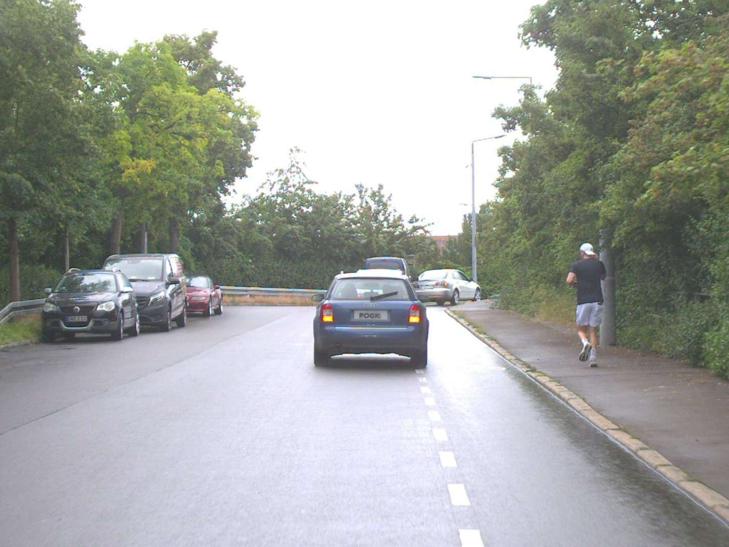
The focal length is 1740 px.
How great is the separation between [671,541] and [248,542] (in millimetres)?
2311

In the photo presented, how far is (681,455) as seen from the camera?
13.8m

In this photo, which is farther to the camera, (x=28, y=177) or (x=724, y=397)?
(x=28, y=177)

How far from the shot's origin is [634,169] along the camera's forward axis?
85.8 ft

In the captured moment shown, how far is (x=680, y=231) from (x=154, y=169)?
85.7 feet

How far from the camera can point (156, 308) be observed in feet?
136

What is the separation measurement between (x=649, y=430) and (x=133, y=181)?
1493 inches

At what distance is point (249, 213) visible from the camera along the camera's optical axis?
7597 cm

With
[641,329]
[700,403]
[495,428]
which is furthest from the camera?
[641,329]

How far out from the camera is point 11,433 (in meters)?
15.2

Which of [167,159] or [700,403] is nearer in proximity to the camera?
[700,403]

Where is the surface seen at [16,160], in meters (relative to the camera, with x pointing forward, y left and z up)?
(38.11, 7.59, 2.45)

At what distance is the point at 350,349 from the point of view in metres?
25.3

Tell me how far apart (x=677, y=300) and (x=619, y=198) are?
216cm

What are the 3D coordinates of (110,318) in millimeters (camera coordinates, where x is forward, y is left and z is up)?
(36173, 5277, -935)

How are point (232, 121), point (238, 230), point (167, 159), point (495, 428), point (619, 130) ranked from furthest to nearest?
1. point (238, 230)
2. point (232, 121)
3. point (167, 159)
4. point (619, 130)
5. point (495, 428)

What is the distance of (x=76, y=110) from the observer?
123 ft

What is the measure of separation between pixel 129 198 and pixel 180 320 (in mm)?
9493

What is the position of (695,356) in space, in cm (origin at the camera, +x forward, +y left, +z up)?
(2413, -461, -115)

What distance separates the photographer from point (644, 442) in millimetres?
14811

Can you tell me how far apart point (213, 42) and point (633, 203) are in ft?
140

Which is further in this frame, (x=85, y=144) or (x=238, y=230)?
(x=238, y=230)

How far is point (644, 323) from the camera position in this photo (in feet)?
106
